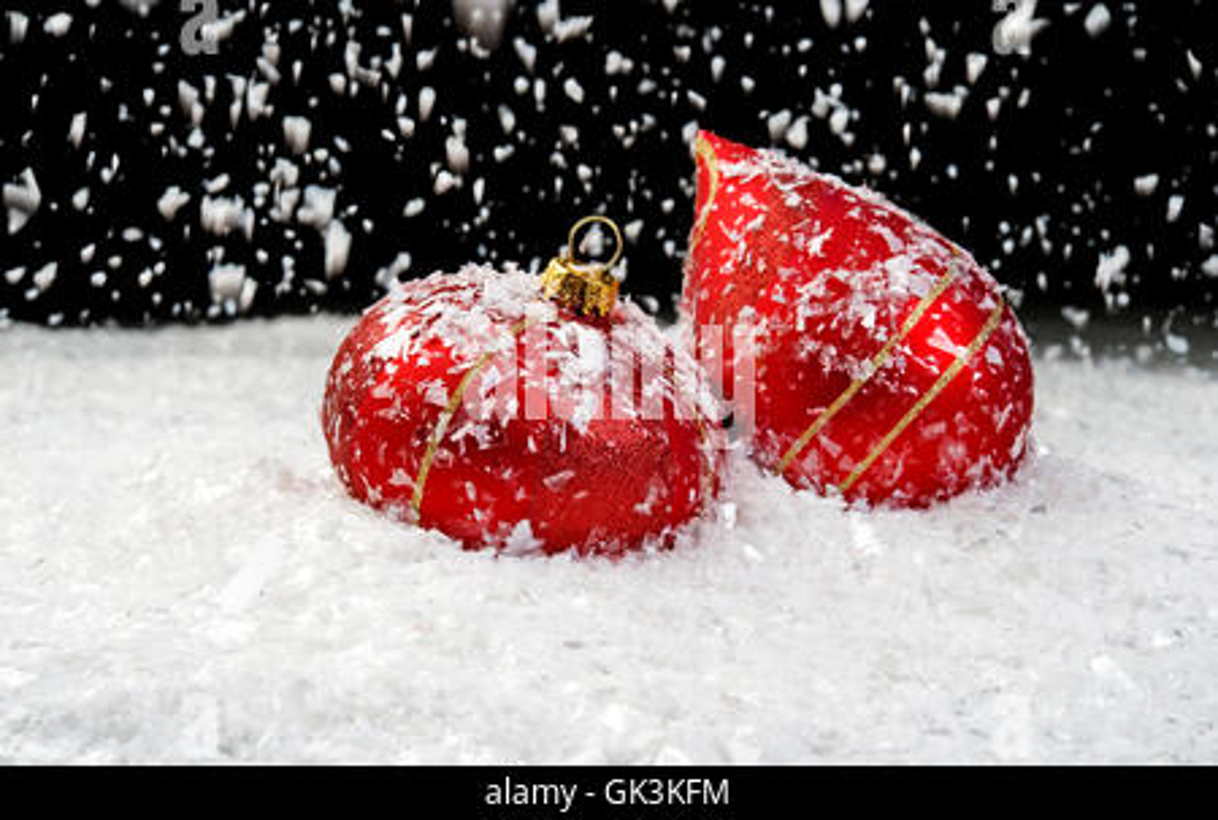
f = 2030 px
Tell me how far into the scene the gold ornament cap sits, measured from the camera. The gold ornament cap has a depth from the camera of 0.417 m.
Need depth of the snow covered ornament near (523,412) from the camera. The camera's distance to the snow covered ornament near (523,412) comes out to 0.397 m.
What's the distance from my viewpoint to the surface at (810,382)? The camera's distance to the surface at (810,382) comes out to 0.421 m.
